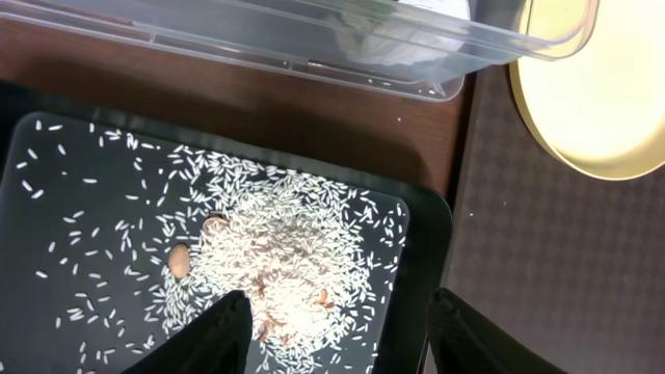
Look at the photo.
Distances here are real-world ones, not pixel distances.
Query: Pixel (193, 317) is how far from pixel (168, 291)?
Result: 23 millimetres
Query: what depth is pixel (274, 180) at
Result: 219 millimetres
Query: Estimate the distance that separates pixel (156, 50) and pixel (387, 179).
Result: 160 millimetres
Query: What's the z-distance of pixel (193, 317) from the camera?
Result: 212 millimetres
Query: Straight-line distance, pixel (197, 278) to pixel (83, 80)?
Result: 134 millimetres
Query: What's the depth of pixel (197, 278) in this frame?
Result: 212 millimetres
